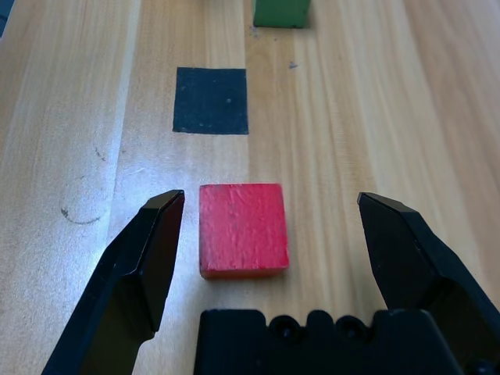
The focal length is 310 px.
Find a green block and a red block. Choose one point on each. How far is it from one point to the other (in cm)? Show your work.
Green block: at (271, 13), depth ~ 23.4 cm
Red block: at (244, 244), depth ~ 13.7 cm
Offset in the image plane ~ 15.9 cm
Depth offset = 23.4 - 13.7 = 9.7 cm
Total distance = sqrt(offset in the image plane**2 + depth offset**2) = sqrt(15.9**2 + 9.7**2) = 18.6 cm
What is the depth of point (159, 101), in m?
0.210
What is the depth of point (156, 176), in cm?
18.8
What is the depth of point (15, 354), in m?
0.143
